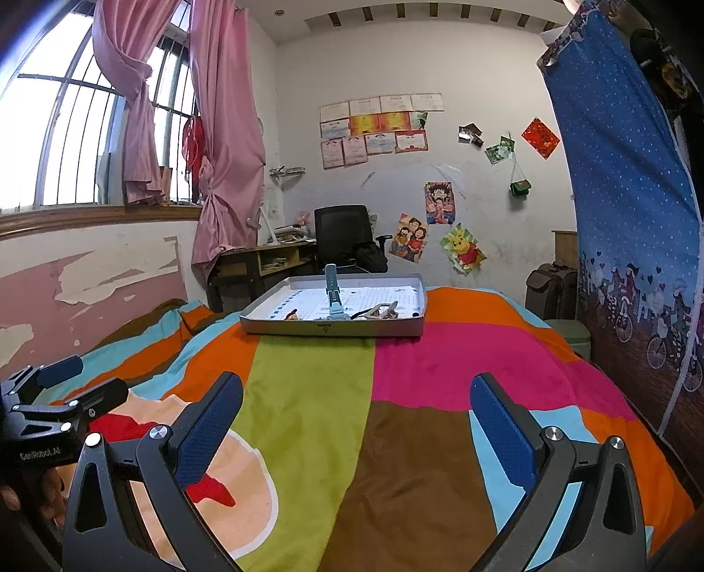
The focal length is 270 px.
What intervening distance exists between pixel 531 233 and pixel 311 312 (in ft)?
7.291

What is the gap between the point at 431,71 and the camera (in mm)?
1786

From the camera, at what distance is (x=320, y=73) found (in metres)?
1.998

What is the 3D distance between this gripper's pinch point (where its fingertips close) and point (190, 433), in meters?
0.083

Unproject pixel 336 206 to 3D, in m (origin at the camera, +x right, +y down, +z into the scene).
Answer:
(-0.151, -0.796, 2.279)

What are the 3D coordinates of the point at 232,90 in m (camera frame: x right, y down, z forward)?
(-0.832, -1.414, 1.306)

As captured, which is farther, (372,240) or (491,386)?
(372,240)

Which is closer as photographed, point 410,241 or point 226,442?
point 226,442

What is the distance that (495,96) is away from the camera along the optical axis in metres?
1.712

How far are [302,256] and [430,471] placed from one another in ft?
5.861

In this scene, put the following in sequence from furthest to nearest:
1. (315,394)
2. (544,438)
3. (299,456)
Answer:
(315,394)
(299,456)
(544,438)

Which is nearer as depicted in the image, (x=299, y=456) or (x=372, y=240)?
(x=299, y=456)

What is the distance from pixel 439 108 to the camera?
1.875 metres

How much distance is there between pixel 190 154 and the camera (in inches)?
47.93

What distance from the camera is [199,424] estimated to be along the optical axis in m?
0.072

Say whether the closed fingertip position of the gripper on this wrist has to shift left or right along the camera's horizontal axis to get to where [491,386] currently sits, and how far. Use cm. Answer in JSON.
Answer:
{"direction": "right", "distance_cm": 5.3}

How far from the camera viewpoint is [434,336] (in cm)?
42.7

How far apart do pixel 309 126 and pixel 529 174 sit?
2.058 metres

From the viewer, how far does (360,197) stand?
2220 millimetres

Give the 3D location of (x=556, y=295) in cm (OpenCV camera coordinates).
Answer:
(101.3, -0.9, 107.4)

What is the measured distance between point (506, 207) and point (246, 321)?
88.72 inches

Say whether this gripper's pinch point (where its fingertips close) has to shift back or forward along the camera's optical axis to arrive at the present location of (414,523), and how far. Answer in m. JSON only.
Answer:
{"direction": "forward", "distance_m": 0.043}

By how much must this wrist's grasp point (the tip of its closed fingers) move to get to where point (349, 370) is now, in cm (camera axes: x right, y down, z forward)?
(-0.8, 7.7, 27.6)

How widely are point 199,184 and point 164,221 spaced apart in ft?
1.328

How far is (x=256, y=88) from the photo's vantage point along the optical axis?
5.867 ft

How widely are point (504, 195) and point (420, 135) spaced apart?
2.902 feet

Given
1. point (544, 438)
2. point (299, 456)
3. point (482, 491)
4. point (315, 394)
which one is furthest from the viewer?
point (315, 394)
